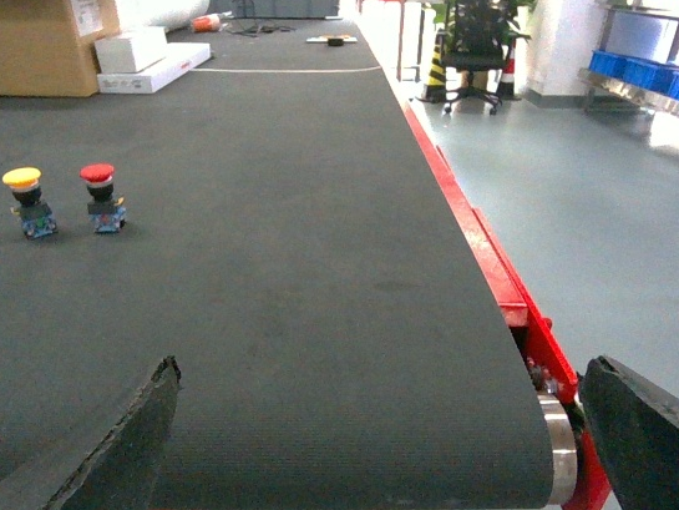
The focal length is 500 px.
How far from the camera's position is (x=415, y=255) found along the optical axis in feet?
1.890

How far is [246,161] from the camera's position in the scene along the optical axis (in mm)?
839

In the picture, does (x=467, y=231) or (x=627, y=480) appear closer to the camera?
(x=627, y=480)

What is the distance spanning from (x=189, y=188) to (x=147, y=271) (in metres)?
0.234

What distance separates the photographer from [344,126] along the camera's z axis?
3.331 feet

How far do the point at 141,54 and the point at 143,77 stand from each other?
0.080 m

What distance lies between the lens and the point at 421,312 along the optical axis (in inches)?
18.94

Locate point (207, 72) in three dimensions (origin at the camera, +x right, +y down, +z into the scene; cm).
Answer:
(-39.3, -54.1, 147.8)

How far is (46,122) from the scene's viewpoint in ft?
3.336

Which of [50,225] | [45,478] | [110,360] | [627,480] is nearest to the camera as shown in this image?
[45,478]

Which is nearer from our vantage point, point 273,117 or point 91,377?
point 91,377

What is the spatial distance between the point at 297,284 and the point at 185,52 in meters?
1.250

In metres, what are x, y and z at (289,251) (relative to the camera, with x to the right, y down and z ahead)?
(-0.058, -0.004, 0.579)

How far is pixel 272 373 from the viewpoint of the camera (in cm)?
40.9

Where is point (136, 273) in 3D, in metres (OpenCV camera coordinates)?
(-0.218, 0.020, 0.531)

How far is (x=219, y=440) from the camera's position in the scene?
1.184ft

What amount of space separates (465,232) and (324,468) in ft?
1.217

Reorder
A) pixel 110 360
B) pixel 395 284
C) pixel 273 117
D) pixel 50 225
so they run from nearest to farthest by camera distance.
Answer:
pixel 110 360 < pixel 395 284 < pixel 50 225 < pixel 273 117

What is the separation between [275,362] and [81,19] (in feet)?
3.670

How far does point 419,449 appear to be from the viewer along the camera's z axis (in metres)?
0.365

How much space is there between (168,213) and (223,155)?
241 millimetres

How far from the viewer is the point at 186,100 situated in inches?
46.77

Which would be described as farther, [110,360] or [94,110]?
[94,110]
